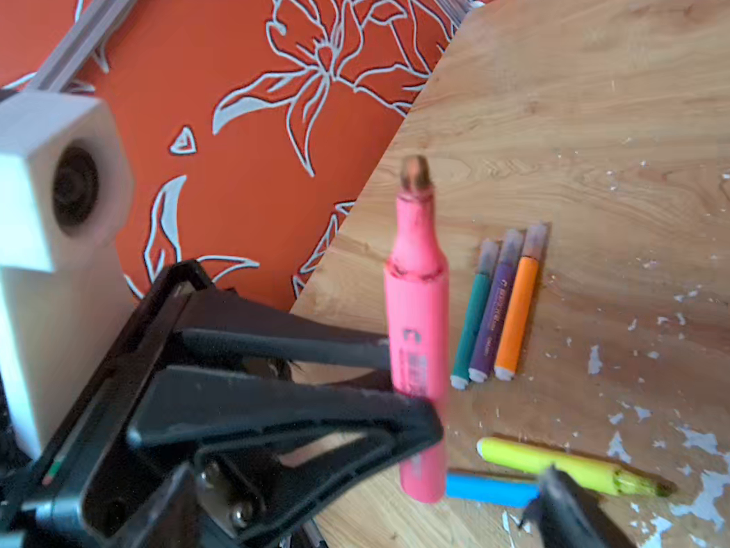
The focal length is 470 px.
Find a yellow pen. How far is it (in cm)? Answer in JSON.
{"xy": [607, 478], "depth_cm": 26.3}
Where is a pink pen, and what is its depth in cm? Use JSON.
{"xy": [417, 263], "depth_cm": 10.4}
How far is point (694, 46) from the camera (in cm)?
40.4
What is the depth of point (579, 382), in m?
0.320
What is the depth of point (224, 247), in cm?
71.5
